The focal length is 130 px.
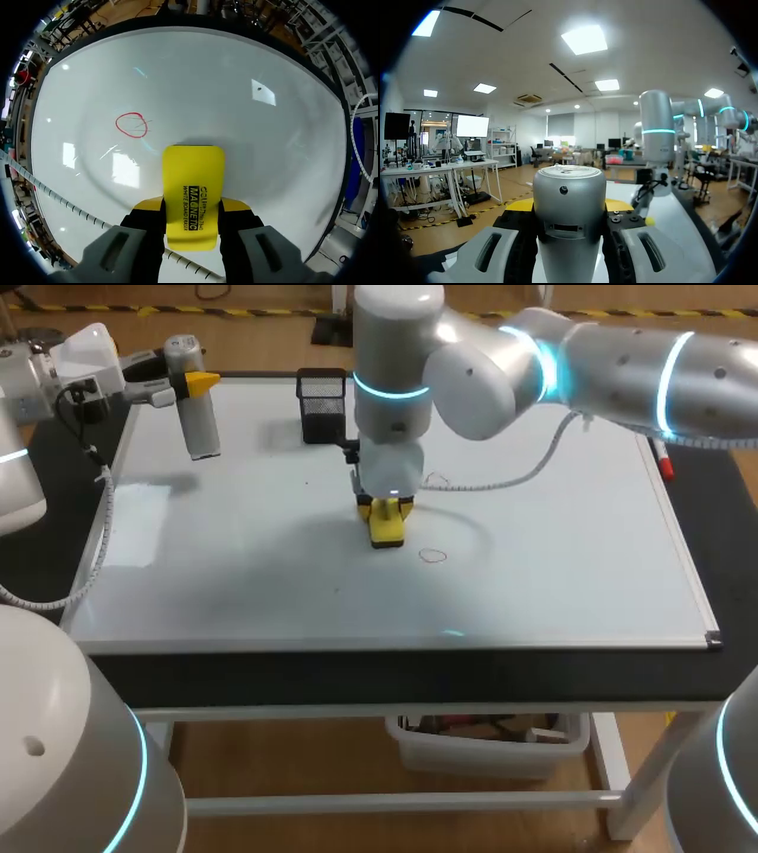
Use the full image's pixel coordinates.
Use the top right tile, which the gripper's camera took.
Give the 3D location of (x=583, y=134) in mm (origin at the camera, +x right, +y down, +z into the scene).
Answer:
(460, -496, 5208)

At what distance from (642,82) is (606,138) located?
104.36 inches

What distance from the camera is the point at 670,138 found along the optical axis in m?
0.24

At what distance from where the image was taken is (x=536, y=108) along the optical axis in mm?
4906

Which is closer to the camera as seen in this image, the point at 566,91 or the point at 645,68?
the point at 645,68

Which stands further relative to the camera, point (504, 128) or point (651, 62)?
point (504, 128)

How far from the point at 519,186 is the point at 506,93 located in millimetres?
2841

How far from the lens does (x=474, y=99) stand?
3269mm

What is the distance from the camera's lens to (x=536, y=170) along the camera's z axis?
4383 mm

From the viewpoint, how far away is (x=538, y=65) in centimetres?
214.9

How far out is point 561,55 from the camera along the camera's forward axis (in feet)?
6.14

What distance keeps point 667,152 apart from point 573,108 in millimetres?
4997

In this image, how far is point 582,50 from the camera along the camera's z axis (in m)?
1.67

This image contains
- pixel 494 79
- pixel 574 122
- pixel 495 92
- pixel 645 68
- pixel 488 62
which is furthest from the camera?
pixel 574 122

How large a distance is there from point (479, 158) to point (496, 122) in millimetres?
3122

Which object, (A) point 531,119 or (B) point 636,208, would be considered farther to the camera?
(A) point 531,119

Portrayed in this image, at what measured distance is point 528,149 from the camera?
541.2cm

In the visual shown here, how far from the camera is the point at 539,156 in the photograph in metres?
5.41

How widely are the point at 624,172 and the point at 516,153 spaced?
4.04 m

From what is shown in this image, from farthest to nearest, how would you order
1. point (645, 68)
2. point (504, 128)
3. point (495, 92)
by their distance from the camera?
point (504, 128), point (495, 92), point (645, 68)

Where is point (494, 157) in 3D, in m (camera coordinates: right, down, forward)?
(-2.846, 0.413, 3.998)

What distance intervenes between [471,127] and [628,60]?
10.270ft

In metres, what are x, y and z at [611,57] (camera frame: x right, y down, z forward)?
(0.768, -1.708, 1.877)
